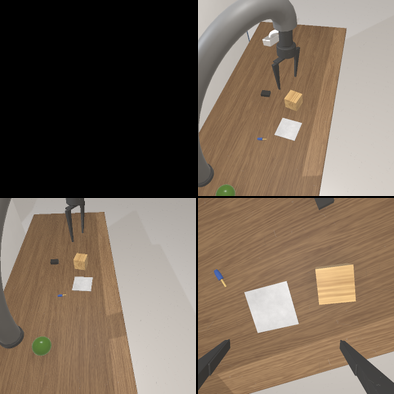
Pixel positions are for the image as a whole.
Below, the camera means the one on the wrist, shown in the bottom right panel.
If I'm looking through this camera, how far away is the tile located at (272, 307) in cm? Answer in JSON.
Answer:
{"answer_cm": 37.2}
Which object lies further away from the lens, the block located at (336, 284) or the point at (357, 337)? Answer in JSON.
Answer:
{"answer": "point at (357, 337)"}
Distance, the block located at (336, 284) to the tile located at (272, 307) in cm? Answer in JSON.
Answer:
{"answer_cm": 14.7}
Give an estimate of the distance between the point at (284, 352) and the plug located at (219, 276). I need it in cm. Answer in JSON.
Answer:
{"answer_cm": 20.8}
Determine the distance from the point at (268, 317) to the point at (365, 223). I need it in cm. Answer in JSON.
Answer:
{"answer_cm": 25.9}
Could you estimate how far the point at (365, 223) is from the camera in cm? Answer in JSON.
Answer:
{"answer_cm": 32.0}
